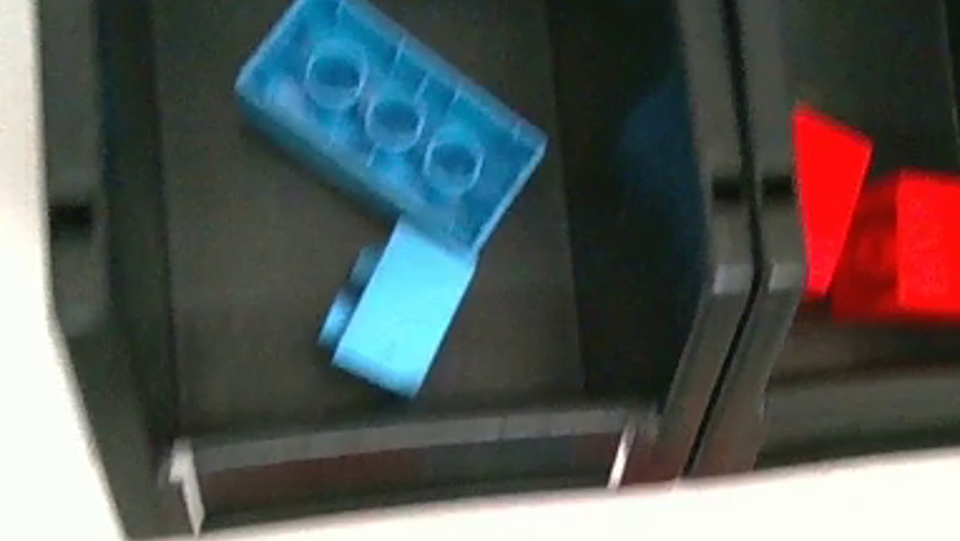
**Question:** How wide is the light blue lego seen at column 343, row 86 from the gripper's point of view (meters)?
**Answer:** 0.036 m.

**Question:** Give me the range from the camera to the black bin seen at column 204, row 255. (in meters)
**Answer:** 0.231 m.

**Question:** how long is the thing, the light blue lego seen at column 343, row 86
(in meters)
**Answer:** 0.065 m.

